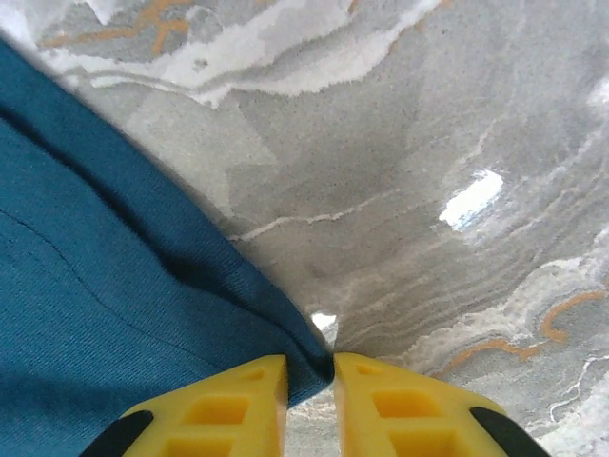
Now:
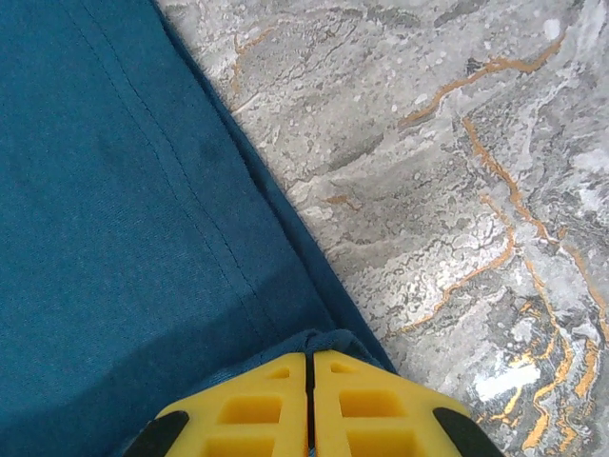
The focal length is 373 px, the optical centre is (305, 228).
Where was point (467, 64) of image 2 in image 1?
out of view
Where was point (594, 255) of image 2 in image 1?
out of view
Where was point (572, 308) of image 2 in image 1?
out of view
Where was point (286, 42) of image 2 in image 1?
out of view
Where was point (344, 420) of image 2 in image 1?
on the gripper
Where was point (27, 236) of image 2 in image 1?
out of view
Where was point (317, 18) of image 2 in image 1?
out of view
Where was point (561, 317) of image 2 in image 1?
out of view
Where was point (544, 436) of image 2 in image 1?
out of view
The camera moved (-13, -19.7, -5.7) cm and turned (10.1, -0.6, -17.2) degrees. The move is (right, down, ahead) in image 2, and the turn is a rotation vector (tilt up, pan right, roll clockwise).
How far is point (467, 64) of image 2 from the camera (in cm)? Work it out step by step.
Same point in image 1: out of view, so can't triangulate
Depth ≈ 10.3 cm
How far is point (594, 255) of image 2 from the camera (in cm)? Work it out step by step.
Same point in image 1: out of view, so can't triangulate
Depth ≈ 10.6 cm
